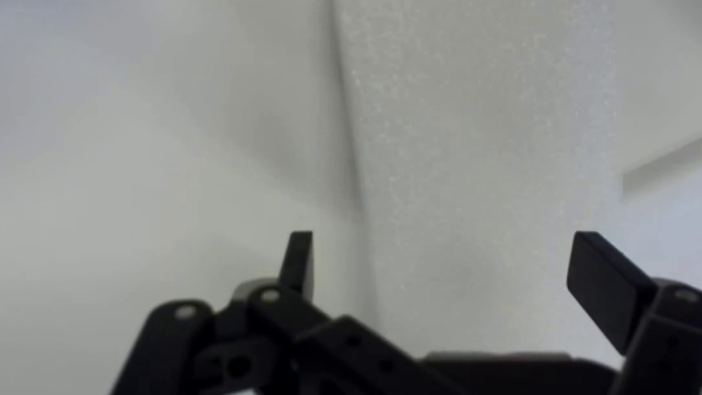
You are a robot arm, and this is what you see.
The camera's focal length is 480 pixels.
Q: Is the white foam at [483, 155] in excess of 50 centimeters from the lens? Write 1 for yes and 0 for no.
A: 0
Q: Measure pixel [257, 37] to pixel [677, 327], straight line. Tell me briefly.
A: It's about 15.7 centimeters.
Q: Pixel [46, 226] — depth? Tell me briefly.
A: It's roughly 17.5 centimeters from the lens.
